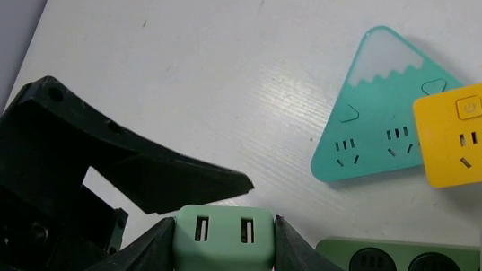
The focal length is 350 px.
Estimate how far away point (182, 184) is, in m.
0.204
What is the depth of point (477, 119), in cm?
20.8
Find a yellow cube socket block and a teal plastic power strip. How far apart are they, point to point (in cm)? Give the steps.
Yellow cube socket block: pixel (466, 124), depth ≈ 21.1 cm
Teal plastic power strip: pixel (370, 135), depth ≈ 29.0 cm
Difference in the image plane ≈ 2.9 cm
Depth difference = 29.0 - 21.1 = 7.9 cm
Distance = sqrt(difference in the image plane^2 + depth difference^2) = sqrt(2.9^2 + 7.9^2) = 8.4 cm
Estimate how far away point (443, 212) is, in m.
0.293
